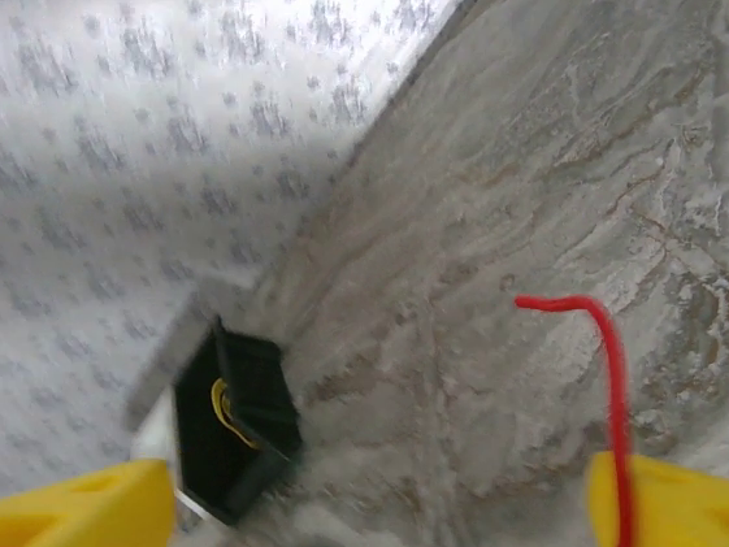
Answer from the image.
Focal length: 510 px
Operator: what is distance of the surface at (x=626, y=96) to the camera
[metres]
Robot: 0.337
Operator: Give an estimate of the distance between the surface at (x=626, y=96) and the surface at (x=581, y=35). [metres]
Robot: 0.077
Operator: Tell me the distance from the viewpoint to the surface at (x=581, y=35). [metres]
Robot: 0.383
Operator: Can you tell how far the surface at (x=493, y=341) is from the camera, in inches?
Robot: 14.4
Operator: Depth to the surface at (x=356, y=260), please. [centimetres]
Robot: 52.2
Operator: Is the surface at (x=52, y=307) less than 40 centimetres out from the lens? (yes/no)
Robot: No
